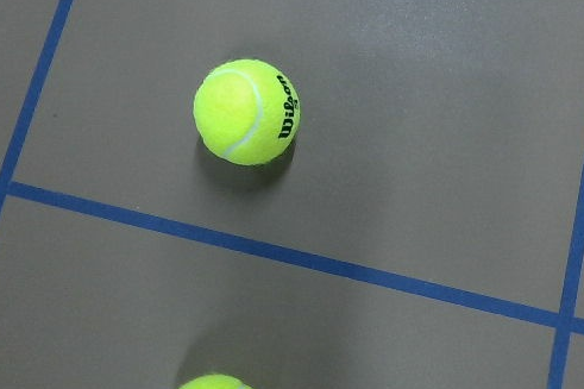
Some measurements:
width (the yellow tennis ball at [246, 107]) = 66 millimetres
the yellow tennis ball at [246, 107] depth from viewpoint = 333 millimetres
